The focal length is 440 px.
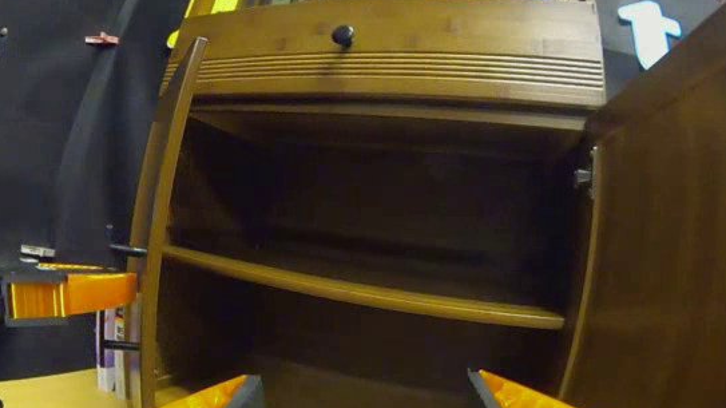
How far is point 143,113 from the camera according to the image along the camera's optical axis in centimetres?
104.2

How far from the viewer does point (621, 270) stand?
0.906ft

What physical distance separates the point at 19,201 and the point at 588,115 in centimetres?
115.1

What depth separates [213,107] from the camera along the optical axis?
518 mm

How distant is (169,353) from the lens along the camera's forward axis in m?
0.600

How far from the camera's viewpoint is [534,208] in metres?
0.719

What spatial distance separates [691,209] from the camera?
0.188 meters

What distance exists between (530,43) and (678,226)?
287mm

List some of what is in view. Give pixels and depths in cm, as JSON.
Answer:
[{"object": "dark knob", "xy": [342, 36], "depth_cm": 44.4}, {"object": "brown shoe cabinet", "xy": [395, 62], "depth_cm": 44.0}, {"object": "bare shelf", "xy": [361, 292], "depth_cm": 43.6}]

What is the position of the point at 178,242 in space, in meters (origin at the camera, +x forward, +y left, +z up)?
(0.601, 0.278, -0.069)

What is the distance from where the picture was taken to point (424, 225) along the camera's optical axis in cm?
75.7

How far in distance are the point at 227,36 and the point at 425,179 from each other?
1.442 feet

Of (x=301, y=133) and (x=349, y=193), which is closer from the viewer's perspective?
(x=301, y=133)

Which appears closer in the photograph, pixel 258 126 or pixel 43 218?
pixel 258 126

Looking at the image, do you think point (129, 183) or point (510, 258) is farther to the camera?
point (129, 183)

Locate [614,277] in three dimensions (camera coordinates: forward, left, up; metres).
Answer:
(0.286, -0.194, -0.067)

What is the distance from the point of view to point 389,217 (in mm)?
771

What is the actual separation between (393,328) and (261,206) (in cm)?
36.4
